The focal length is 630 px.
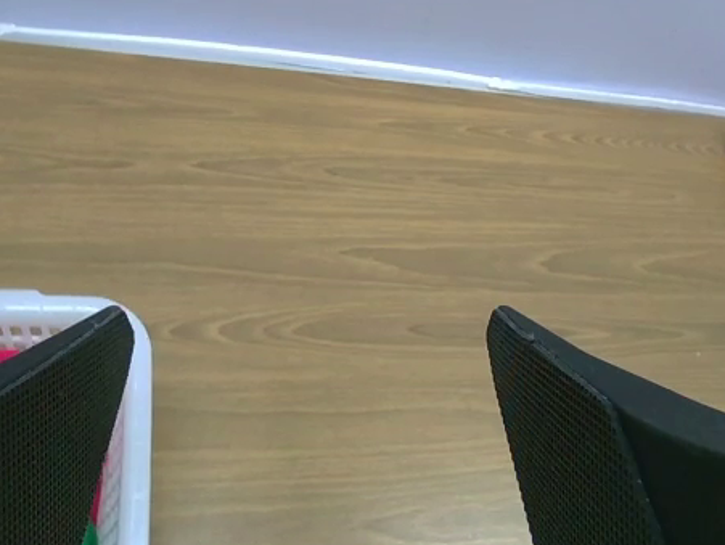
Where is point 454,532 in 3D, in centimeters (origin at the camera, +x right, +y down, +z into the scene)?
(6.2, 17.6, 43.8)

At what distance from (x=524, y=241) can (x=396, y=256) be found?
13.3 centimetres

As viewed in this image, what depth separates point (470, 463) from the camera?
18.43 inches

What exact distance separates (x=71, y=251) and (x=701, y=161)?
0.681 metres

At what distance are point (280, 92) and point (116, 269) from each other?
0.262 meters

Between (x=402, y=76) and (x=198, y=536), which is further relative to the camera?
(x=402, y=76)

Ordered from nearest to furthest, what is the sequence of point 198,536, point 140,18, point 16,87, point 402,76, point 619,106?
point 198,536
point 16,87
point 140,18
point 402,76
point 619,106

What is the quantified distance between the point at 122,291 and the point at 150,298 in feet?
0.070

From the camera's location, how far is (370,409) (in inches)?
18.57

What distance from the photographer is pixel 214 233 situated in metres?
0.523

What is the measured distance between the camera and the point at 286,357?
0.478m

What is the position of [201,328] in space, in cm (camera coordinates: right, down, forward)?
(-12.2, 4.2, 47.3)

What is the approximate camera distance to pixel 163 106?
588mm

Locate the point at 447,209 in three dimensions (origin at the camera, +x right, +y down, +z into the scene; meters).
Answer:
(0.080, -0.060, 0.601)

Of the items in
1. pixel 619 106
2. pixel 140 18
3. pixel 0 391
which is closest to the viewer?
pixel 0 391

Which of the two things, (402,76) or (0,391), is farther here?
(402,76)

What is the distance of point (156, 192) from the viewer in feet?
1.744

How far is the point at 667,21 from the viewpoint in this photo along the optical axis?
700 millimetres

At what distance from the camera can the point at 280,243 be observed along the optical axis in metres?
0.533

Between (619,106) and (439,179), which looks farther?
(619,106)

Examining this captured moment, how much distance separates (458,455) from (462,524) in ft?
0.156

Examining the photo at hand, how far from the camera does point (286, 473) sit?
43.2 centimetres

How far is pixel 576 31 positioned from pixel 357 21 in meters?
0.247
